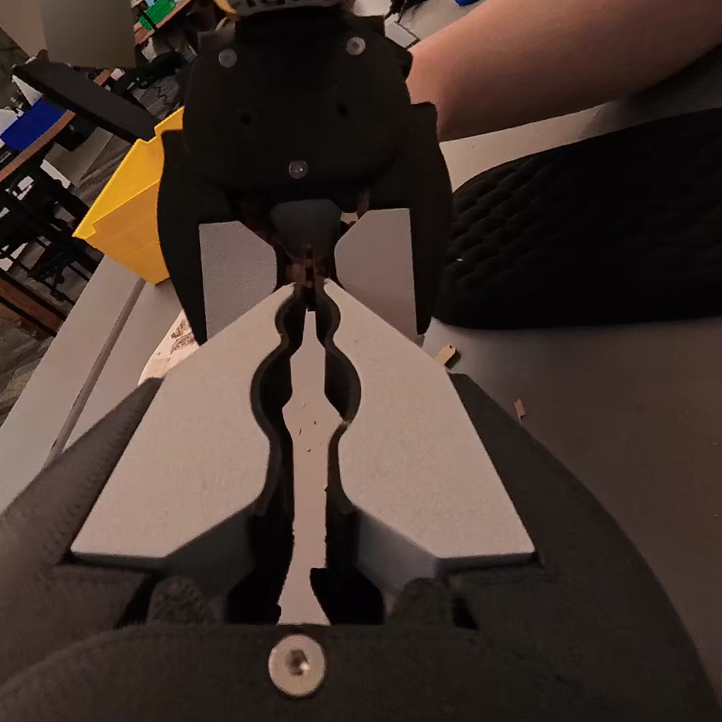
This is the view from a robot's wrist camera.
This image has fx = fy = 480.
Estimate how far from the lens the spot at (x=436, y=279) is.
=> That's 15.5 cm.
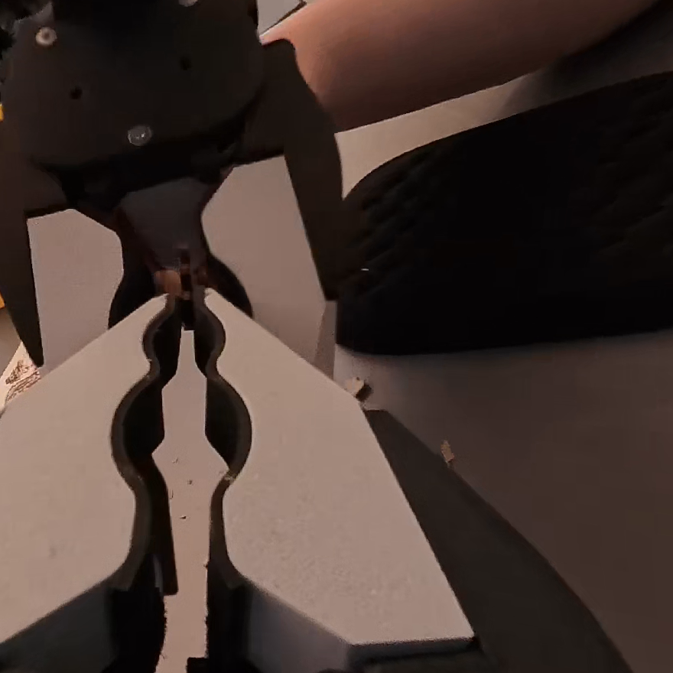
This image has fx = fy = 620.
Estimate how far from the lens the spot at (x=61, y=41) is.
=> That's 15.9 cm.
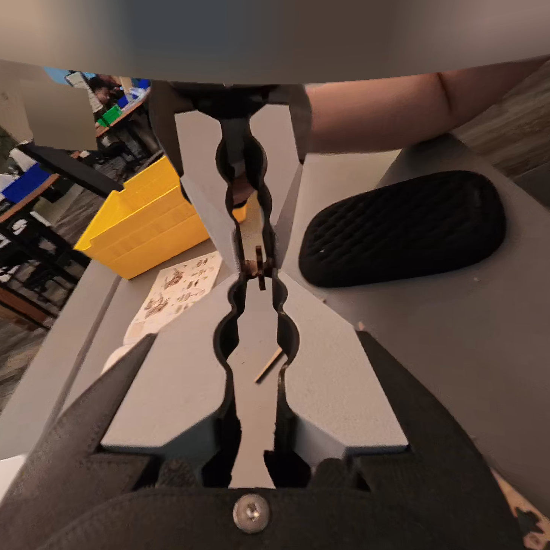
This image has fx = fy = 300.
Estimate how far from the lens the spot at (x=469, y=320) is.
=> That's 22.7 cm.
